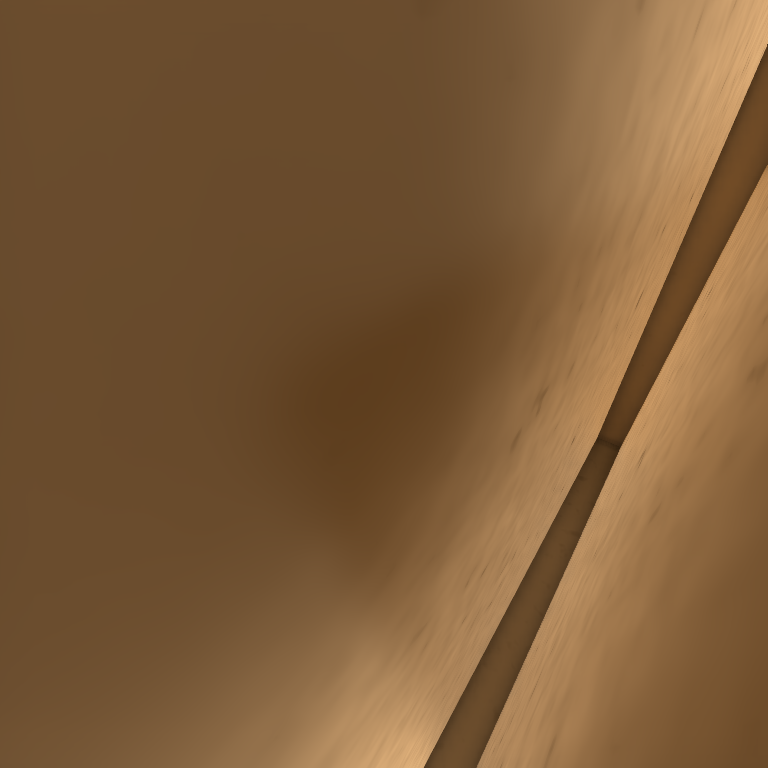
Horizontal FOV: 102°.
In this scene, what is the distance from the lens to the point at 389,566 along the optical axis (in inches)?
6.16

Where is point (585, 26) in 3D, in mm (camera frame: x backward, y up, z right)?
(-112, 128, 72)

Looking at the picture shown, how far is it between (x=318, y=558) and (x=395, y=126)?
125 mm

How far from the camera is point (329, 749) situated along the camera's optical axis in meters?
0.189

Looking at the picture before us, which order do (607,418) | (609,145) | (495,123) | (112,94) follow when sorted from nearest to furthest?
(112,94)
(495,123)
(609,145)
(607,418)

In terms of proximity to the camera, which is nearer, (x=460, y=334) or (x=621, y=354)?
(x=460, y=334)

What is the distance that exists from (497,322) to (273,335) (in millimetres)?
114

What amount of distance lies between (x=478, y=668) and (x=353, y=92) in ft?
4.319

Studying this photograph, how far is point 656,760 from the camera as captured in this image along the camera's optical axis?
0.089 metres

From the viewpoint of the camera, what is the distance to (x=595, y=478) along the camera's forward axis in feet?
4.512

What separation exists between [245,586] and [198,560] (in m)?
0.021

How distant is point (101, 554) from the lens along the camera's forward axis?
2.19 inches

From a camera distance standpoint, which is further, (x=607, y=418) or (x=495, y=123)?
(x=607, y=418)

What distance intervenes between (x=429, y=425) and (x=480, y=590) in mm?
411

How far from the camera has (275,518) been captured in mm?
85

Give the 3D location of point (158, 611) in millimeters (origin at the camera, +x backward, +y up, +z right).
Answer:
(-68, -50, -49)

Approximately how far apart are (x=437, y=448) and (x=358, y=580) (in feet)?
0.221

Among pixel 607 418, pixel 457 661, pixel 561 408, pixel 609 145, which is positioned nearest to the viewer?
pixel 609 145

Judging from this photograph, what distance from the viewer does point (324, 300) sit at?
0.071 meters

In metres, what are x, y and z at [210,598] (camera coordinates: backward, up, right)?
(-0.078, -0.054, -0.043)

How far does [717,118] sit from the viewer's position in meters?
0.507

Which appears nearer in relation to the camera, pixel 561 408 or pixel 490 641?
pixel 561 408

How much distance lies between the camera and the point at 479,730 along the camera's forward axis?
85.4 cm
